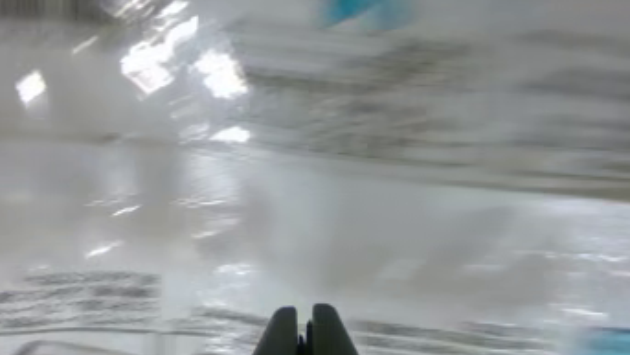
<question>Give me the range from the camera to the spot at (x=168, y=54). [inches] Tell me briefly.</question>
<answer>Approximately 4.8 in.</answer>
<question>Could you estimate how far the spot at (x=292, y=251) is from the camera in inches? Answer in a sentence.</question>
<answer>The depth is 5.4 in.</answer>
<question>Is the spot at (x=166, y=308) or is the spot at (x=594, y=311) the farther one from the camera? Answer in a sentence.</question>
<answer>It would be the spot at (x=594, y=311).</answer>
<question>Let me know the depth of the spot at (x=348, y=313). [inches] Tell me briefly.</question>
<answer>Looks like 5.7 in.</answer>
